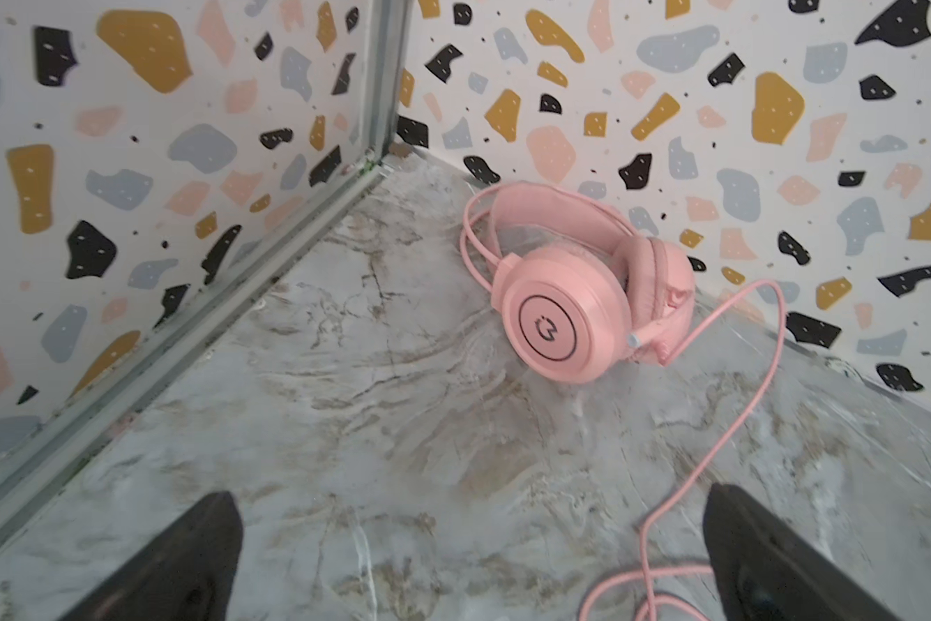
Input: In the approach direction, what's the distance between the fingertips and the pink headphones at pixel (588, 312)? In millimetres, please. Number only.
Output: 212
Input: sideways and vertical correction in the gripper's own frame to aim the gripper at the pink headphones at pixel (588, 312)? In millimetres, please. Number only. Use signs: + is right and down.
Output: (82, 94)
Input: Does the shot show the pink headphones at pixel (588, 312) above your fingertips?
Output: yes
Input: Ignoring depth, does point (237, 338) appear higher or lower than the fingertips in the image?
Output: higher
